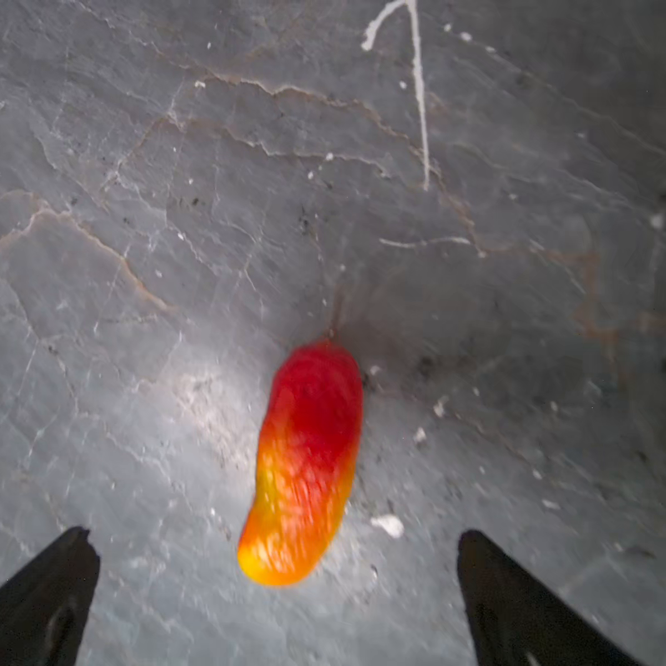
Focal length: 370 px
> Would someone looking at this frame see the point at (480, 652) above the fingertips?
No.
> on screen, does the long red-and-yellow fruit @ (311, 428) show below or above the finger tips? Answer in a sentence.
The long red-and-yellow fruit @ (311, 428) appears above the finger tips in the image.
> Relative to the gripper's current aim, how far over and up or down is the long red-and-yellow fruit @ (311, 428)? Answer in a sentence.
The planar move that aligns the end effector with the long red-and-yellow fruit @ (311, 428) is 0.7 centimeters to the right and 0.8 centimeters up.
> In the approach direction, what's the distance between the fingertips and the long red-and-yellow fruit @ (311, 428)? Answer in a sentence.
For the fingertips to be even with the long red-and-yellow fruit @ (311, 428), the arm must advance 3.3 centimeters.
